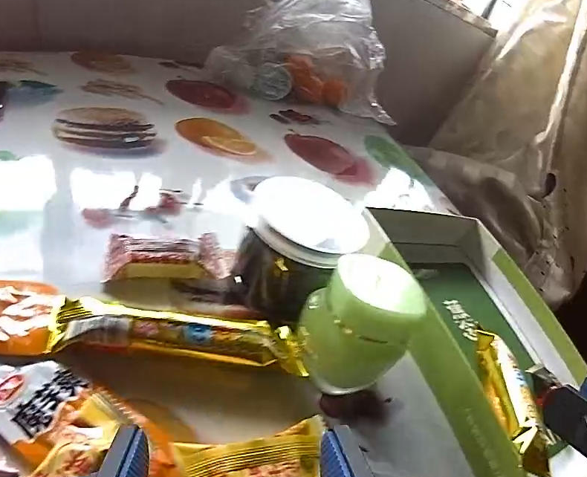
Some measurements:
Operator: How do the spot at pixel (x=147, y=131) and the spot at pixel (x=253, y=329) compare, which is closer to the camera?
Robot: spot at pixel (x=253, y=329)
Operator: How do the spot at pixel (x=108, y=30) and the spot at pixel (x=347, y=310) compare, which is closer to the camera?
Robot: spot at pixel (x=347, y=310)
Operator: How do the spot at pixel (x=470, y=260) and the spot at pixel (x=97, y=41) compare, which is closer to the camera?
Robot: spot at pixel (x=470, y=260)
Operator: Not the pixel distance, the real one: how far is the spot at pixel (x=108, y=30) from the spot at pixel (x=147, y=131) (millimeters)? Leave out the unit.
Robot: 265
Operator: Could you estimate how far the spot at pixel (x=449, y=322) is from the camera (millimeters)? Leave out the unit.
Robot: 332
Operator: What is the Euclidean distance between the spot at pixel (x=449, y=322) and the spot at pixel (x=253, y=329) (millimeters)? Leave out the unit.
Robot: 176
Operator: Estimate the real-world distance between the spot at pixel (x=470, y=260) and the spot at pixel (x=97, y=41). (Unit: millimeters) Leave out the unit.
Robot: 532
